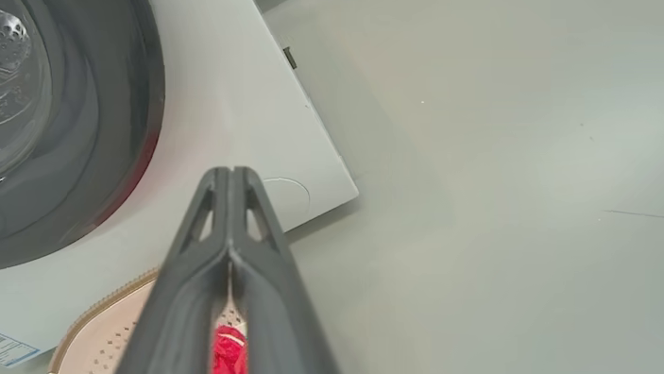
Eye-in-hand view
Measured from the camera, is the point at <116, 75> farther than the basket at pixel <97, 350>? no
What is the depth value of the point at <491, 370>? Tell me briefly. Depth: 0.497 m.
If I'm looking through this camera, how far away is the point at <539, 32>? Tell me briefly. Around 0.762 m.
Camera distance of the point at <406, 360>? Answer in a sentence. It's 0.528 m away.
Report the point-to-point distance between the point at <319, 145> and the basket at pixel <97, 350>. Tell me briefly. Roughly 0.360 m in a straight line.
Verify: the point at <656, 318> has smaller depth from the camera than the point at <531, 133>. yes
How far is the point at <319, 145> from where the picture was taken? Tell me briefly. Somewhere near 0.555 m.
